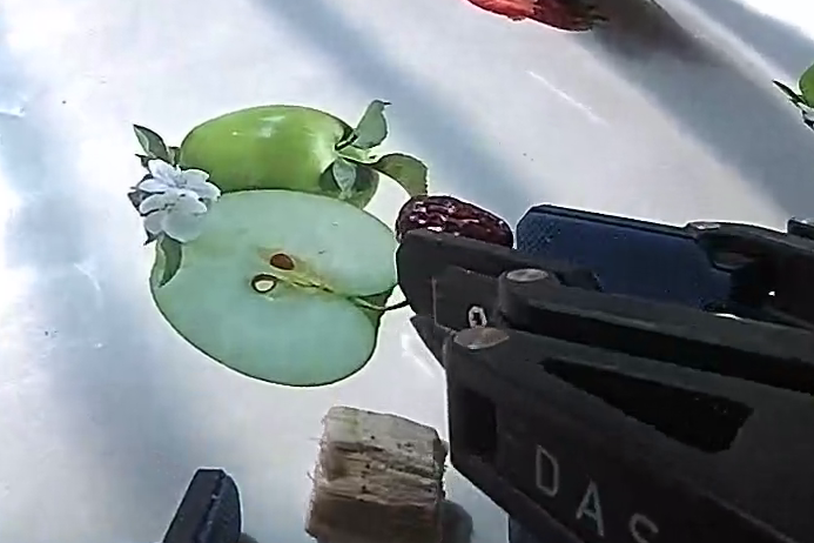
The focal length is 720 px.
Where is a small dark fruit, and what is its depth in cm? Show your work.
Position in the image: (434, 213)
Opposite edges: (399, 213), (508, 224)
Apparent span = sqrt((508 - 399)^2 + (224 - 213)^2) = 110 px
Real span ≈ 2.5 cm
Distance = focal length * real span / apparent span = 720 * 2.5 / 110 = 16.4 cm
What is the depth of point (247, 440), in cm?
13.7
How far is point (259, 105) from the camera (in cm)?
19.9
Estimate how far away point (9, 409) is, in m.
0.13
